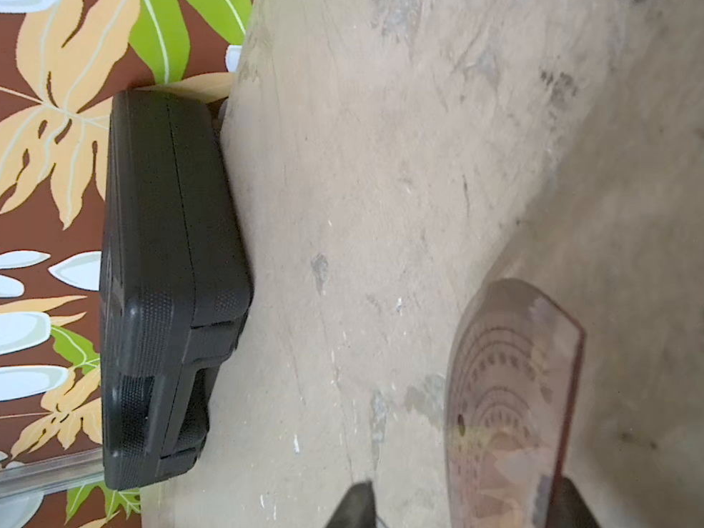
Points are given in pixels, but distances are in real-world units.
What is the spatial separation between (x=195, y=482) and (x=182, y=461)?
5.7 cm

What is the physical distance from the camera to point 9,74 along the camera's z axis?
369mm

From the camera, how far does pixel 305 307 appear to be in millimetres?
239

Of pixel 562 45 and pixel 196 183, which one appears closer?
pixel 562 45

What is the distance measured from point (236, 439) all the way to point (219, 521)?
0.089 meters

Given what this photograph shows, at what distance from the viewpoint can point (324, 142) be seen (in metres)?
0.217

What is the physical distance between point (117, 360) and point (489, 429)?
0.835ft

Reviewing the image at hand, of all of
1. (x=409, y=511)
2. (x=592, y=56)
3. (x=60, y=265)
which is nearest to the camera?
(x=592, y=56)

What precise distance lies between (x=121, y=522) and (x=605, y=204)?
38.09 inches

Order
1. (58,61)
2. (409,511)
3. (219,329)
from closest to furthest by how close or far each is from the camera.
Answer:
(409,511), (219,329), (58,61)

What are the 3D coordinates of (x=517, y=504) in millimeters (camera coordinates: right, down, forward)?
(41, 55, 116)

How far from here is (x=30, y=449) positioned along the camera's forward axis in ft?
2.726

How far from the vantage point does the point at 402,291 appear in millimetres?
163

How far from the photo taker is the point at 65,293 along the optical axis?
1.850 feet

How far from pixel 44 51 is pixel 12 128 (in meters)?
0.069

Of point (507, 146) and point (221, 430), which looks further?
point (221, 430)

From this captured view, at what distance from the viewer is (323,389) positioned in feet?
0.729

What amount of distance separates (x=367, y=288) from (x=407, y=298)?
0.027 metres

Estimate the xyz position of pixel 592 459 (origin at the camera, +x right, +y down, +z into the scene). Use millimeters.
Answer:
(52, 39, 97)

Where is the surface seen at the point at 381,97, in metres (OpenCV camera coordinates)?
(0.012, -0.056, 0.172)

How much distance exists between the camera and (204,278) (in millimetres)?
298

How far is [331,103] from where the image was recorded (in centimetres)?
21.1

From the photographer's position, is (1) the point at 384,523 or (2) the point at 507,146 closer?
(2) the point at 507,146
